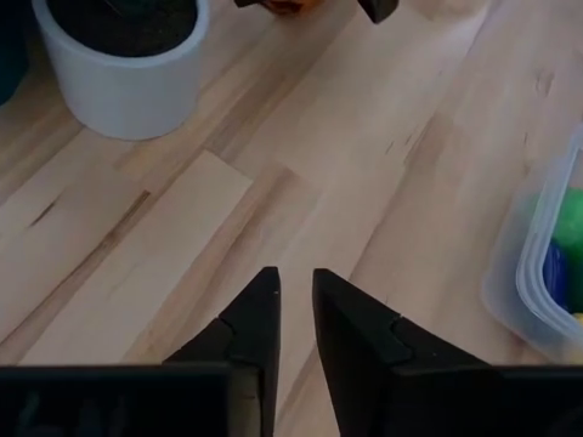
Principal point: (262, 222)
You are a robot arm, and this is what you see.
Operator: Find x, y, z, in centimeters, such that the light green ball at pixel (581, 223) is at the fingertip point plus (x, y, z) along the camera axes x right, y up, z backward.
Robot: (22.0, 1.8, -17.1)
